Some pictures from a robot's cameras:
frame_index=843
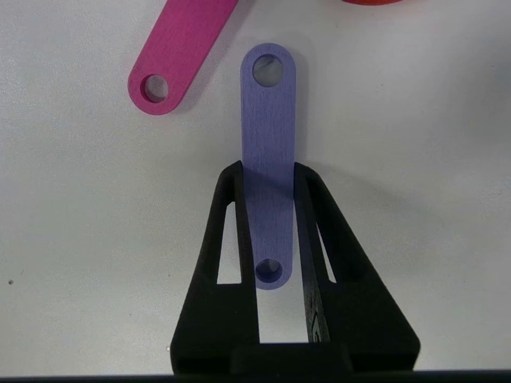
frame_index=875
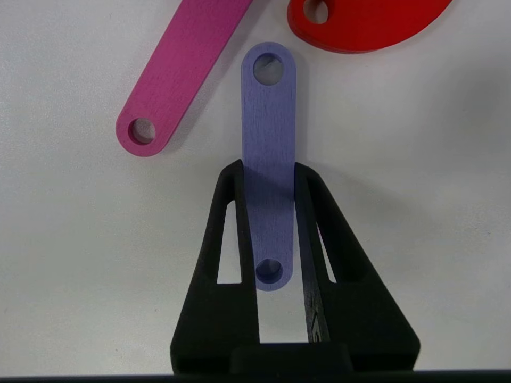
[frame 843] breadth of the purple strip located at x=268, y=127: 1.6 cm
